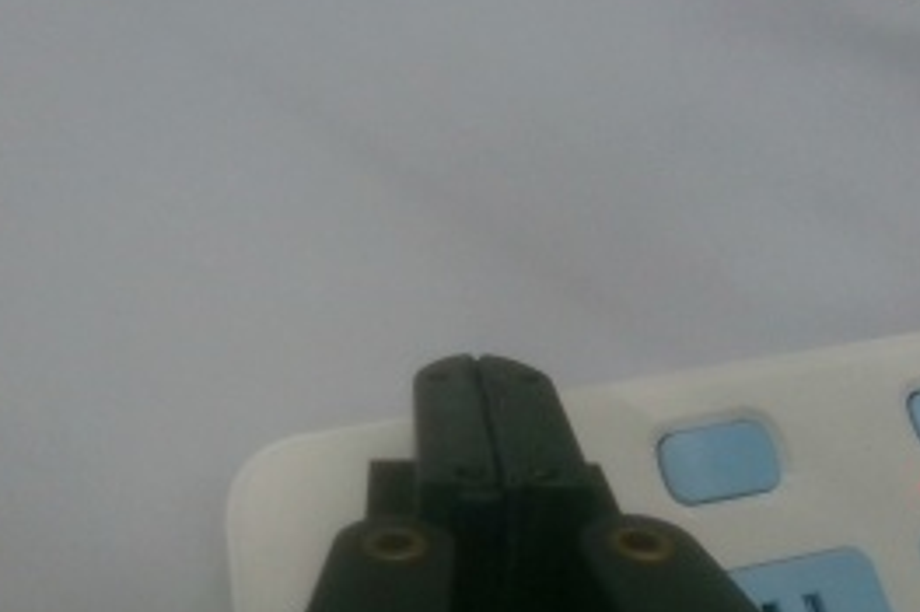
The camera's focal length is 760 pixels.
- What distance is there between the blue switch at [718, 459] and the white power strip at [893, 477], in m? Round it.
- 0.03 m
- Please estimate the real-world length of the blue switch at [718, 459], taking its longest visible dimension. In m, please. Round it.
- 0.02 m
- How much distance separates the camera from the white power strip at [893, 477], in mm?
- 115 mm
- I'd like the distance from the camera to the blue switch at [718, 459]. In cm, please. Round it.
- 12 cm
